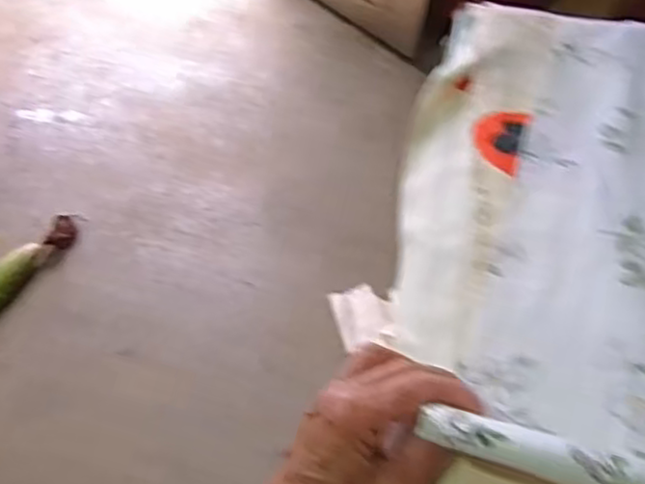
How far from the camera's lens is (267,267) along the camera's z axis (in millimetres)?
1352

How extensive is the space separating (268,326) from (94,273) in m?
0.34

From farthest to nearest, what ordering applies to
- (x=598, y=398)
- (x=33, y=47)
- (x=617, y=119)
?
(x=33, y=47), (x=617, y=119), (x=598, y=398)

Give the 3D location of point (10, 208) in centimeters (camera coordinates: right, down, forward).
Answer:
(-65.6, -7.0, 142.9)

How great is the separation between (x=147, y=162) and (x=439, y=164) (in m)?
1.09

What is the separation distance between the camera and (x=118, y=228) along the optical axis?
53.05 inches

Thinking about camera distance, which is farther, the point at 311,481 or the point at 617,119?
the point at 617,119

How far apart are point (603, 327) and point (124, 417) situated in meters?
0.88

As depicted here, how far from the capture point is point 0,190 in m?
1.52

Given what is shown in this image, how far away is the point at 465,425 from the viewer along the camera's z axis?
31.4 centimetres

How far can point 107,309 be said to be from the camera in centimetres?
121.8

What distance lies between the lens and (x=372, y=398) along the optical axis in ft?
1.10

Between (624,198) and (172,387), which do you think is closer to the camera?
(624,198)

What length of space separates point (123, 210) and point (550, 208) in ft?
3.45

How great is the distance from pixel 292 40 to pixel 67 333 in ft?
3.69

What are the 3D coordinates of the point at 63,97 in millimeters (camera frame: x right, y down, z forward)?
(-611, -339, 1623)

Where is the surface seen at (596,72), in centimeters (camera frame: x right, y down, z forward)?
(23.3, -14.5, 63.6)

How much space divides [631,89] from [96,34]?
1490mm

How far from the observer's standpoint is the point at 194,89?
1.79 meters

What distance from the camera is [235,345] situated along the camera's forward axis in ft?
3.92

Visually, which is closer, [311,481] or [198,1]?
[311,481]

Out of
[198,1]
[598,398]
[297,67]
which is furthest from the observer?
[198,1]

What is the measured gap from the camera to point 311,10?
2070 millimetres
